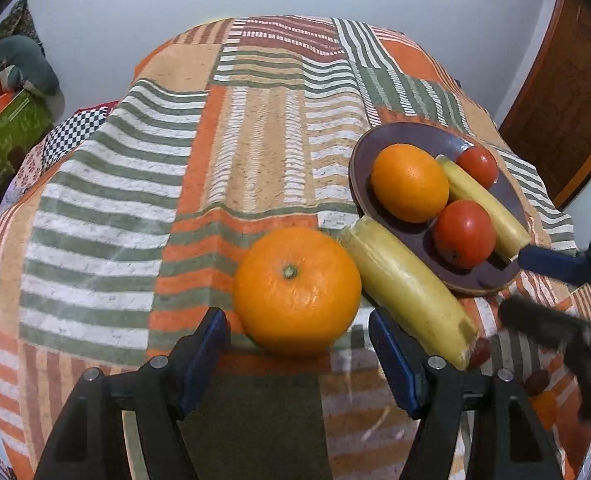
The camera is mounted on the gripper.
how far away is pixel (158, 246) from the striped patchwork cloth @ (133, 227)
Report lengths in centimeters. Just the number.
Answer: 2.8
Work out whether pixel (299, 107) or pixel (245, 200) is the more distant one.
Answer: pixel (299, 107)
I need to know: is the striped patchwork cloth @ (133, 227) over 10 centimeters from the camera?
Answer: Yes.
Along the viewing direction, how far away is pixel (488, 208), in centimeters? Just the number.
Answer: 16.0
